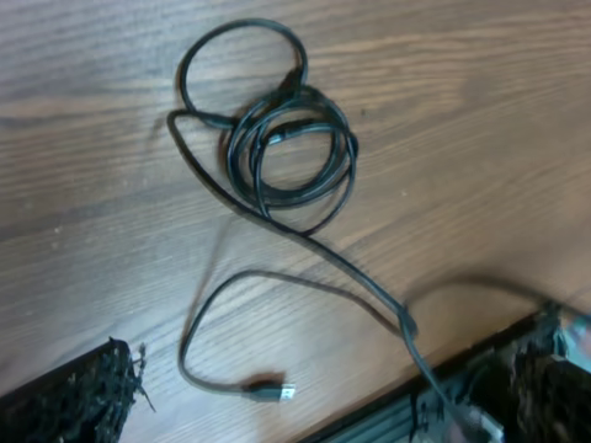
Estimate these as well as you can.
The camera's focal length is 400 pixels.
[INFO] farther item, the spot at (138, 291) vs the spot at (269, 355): the spot at (269, 355)
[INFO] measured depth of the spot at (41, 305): 0.296 metres
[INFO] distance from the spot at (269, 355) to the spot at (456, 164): 0.265 metres
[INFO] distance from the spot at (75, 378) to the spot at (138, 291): 0.253 metres
